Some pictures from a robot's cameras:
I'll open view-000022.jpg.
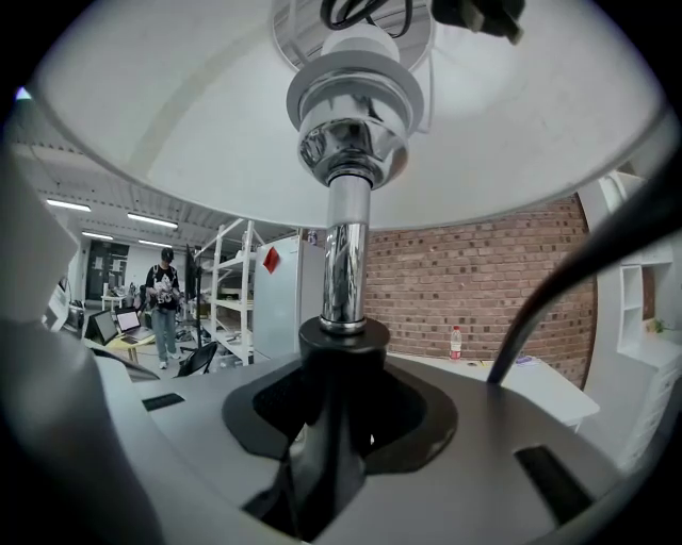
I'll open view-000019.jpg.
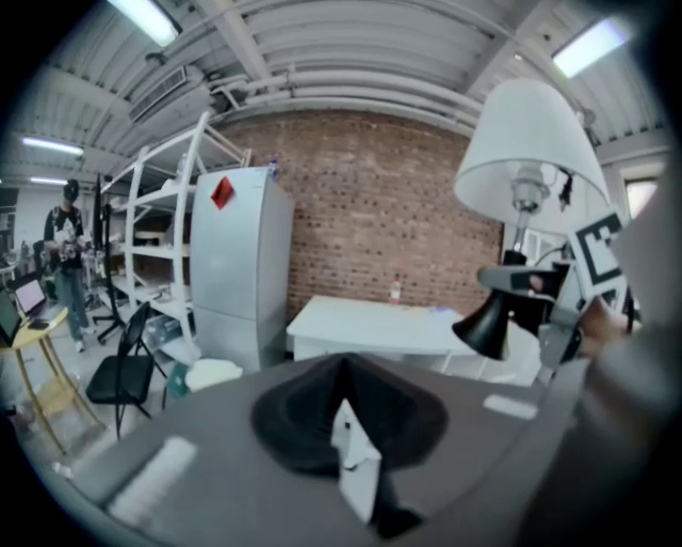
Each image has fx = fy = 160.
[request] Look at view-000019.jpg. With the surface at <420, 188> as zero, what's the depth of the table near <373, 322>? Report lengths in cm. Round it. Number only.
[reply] -33
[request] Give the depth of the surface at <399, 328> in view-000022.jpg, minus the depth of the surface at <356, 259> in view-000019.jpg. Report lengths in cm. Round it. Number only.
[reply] -20
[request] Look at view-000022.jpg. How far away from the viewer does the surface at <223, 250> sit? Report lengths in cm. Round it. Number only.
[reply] 242
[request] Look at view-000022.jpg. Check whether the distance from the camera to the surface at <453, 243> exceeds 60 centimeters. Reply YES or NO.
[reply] YES
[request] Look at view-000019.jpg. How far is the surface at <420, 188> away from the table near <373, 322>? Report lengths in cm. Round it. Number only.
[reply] 119
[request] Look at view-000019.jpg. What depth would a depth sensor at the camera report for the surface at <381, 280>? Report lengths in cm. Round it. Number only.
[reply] 136
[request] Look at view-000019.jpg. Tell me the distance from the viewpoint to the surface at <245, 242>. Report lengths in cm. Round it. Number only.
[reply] 76
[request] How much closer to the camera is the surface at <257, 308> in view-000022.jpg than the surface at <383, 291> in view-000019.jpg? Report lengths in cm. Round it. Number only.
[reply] 24
